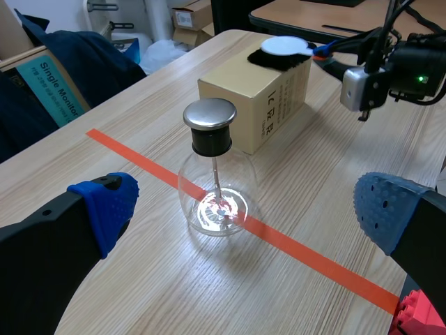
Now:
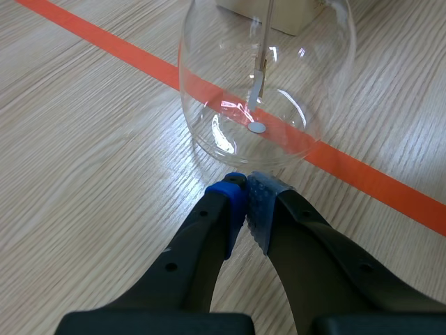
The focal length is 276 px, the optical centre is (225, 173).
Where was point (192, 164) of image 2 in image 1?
[187, 233]
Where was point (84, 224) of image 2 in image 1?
[131, 265]
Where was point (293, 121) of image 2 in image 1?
[242, 208]
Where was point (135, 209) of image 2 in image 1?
[157, 257]
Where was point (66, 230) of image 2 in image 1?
[122, 268]
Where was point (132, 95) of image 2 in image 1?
[156, 195]
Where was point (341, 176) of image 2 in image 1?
[264, 238]
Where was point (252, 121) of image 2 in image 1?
[219, 209]
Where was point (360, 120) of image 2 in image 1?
[280, 206]
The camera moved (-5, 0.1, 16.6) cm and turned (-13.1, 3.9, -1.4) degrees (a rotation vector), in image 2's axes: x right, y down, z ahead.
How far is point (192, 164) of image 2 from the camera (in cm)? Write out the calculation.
Same point in image 1: (187, 233)
Lens distortion: small
Corrected for the turn = (187, 233) rotated by (13.1, -3.9, 1.4) degrees = (168, 168)
Parallax in x = 168 − 192 = -24 px
Pixels from centre = 168 − 225 = -57 px
Depth = (focal length × move right − pixels from centre × move ahead) ÷ parallax = (276 × (-5) − (-57) × 16.6) ÷ (-24) = (-1380 − (-946.2)) ÷ (-24) = -433.8 ÷ (-24) = 18.1 cm
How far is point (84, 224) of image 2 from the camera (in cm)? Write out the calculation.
Same point in image 1: (131, 265)
Lens distortion: small
Corrected for the turn = (131, 265) rotated by (13.1, -3.9, 1.4) degrees = (113, 198)
Parallax in x = 113 − 84 = 29 px
Pixels from centre = 113 − 225 = -112 px
Depth = (focal length × move right − pixels from centre × move ahead) ÷ parallax = (276 × (-5) − (-112) × 16.6) ÷ 29 = (-1380 − (-1859.2)) ÷ 29 = 479.2 ÷ 29 = 16.5 cm
